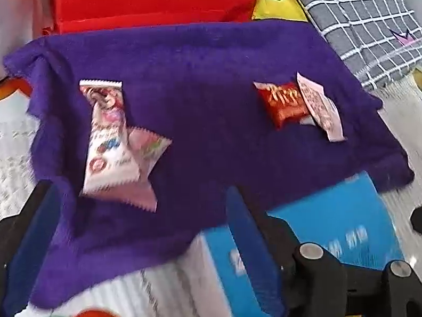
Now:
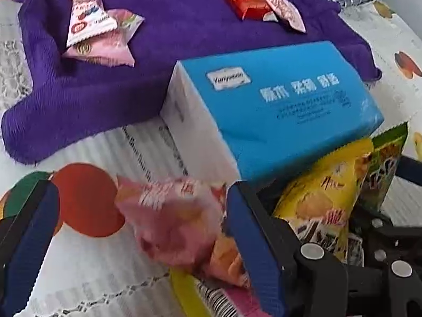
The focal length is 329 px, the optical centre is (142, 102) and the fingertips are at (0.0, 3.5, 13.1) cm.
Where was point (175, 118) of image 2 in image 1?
[193, 274]
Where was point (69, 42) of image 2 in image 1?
[86, 186]
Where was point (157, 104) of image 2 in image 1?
[177, 251]
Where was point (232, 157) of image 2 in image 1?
out of view
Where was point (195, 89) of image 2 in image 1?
[215, 271]
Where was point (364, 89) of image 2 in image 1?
[392, 234]
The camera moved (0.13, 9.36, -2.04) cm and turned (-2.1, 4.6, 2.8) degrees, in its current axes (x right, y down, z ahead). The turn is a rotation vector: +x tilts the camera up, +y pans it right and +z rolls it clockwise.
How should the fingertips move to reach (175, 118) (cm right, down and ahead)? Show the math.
Same point in image 1: (193, 274)
Lens distortion: too large to triangulate
Depth ≈ 21.9 cm
Right of the camera = (x - centre x) * depth / focal length = (175 - 142) * 21.9 / 329 = 2.2 cm
Down from the camera = (y - centre y) * depth / focal length = (118 - 102) * 21.9 / 329 = 1.1 cm
From the fingertips = (right, down, depth) - fingertips = (2.2, 1.1, 21.9) - (0.0, 3.5, 13.1) = (2.2, -2.4, 8.8) cm
Between the fingers? no
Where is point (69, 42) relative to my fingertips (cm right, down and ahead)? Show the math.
Same point in image 1: (86, 186)
Lens distortion: small
Without the rotation = (86, 186) rotated by (2.1, -4.6, -2.8) degrees = (63, 178)
Parallax in y = 178 - 42 = 136 px
Pixels from centre = 178 - 102 = 76 px
Depth = (focal length * move down - pixels from centre * move ahead) / parallax = (329 * 9.36 - 76 * (-2.04)) / 136 = (3079.44 - (-155.04)) / 136 = 3234.48 / 136 = 23.8 cm
Right of the camera ≈ -5.4 cm
Down from the camera ≈ -4.5 cm
From the fingertips = (right, down, depth) - fingertips = (-5.4, -4.5, 23.8) - (0.0, 3.5, 13.1) = (-5.4, -8.0, 10.7) cm
Between the fingers? no
